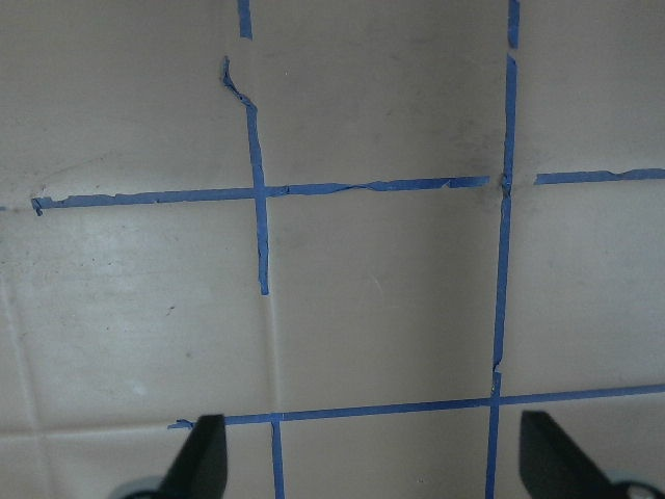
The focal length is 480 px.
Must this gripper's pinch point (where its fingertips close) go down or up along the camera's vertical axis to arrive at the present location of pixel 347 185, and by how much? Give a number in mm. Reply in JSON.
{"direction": "up", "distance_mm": 117}

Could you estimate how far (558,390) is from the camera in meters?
0.52

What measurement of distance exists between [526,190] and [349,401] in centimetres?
27.9

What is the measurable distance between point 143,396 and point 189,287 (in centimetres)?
12.9

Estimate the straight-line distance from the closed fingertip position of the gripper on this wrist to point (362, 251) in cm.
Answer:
31.3

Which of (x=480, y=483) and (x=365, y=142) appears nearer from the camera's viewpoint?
(x=365, y=142)

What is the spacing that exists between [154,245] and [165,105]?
0.13 metres

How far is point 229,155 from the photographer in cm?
43.8

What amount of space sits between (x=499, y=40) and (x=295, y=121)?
196 millimetres

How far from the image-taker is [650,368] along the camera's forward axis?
1.709 ft

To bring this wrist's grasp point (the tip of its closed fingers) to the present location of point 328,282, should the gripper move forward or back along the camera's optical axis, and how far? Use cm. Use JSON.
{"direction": "forward", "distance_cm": 31.4}

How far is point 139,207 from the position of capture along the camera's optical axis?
0.44 meters

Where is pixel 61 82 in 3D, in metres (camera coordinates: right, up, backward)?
(-0.240, 0.142, -0.414)

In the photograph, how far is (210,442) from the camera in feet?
0.42

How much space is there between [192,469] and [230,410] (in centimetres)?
41.1

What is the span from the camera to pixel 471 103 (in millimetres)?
440

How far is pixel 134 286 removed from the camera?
46.2cm

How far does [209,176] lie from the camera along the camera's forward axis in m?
0.44

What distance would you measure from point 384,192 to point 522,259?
15.5 centimetres

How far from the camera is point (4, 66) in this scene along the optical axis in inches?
16.04

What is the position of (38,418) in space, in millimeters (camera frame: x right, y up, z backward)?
(-307, -176, -489)

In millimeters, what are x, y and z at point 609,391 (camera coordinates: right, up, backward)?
(296, -159, -524)

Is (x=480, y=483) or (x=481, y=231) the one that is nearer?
(x=481, y=231)

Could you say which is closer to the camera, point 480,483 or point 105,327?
point 105,327

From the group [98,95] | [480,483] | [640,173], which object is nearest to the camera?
[98,95]

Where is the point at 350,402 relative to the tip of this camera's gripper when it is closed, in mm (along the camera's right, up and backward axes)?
(2, -105, -348)

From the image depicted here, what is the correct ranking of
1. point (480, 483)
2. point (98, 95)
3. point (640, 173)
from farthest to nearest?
point (480, 483), point (640, 173), point (98, 95)
